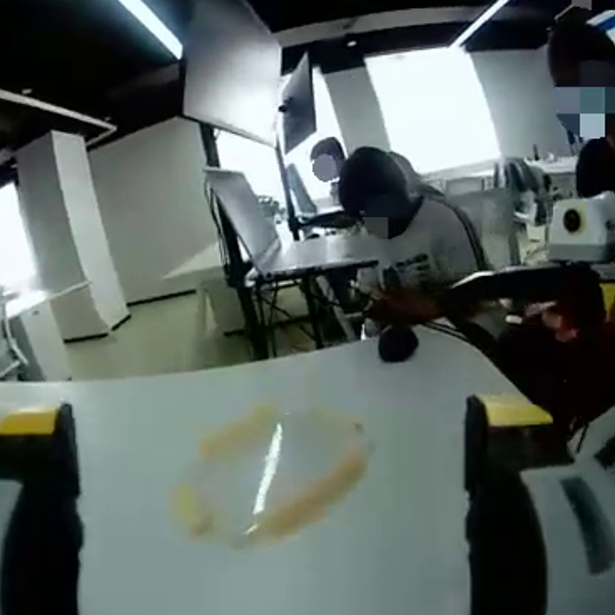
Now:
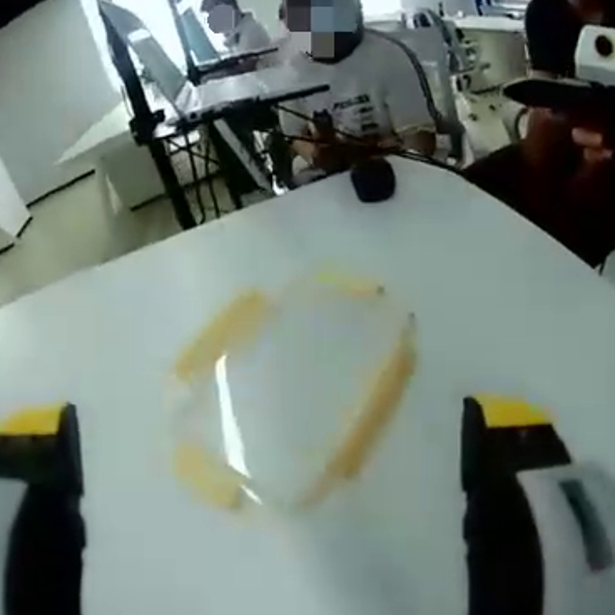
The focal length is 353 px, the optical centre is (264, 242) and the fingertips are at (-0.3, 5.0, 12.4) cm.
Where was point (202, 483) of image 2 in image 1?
[187, 520]
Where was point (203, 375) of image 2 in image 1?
[216, 455]
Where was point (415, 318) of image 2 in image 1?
[374, 447]
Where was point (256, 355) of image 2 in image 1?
[256, 450]
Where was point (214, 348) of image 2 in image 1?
[229, 442]
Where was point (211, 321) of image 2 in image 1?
[232, 425]
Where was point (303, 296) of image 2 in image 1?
[303, 421]
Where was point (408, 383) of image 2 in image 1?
[349, 486]
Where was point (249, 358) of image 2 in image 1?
[251, 451]
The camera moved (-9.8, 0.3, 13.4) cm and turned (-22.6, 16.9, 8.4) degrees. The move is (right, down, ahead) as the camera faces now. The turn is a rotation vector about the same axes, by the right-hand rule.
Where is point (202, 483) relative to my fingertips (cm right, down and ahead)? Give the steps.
Same point in image 1: (187, 520)
Lens distortion: too large to triangulate
Estimated depth ≈ 21.1 cm
Right of the camera ≈ -4.6 cm
Down from the camera ≈ 17.7 cm
Offset = (right, down, depth) - fingertips = (-4.6, 17.7, 21.1) - (-0.3, 5.0, 12.4) = (-4.3, 12.7, 8.7) cm
Would closing now pinch that exact spot? no
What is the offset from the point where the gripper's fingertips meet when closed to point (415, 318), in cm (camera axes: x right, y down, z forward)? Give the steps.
Same point in image 1: (374, 447)
Lens distortion: too large to triangulate
Estimated depth ≈ 28.1 cm
Right of the camera ≈ 13.1 cm
Down from the camera ≈ 6.6 cm
Offset = (right, down, depth) - fingertips = (13.1, 6.6, 28.1) - (-0.3, 5.0, 12.4) = (13.4, 1.6, 15.7) cm
Would closing now pinch that exact spot? no
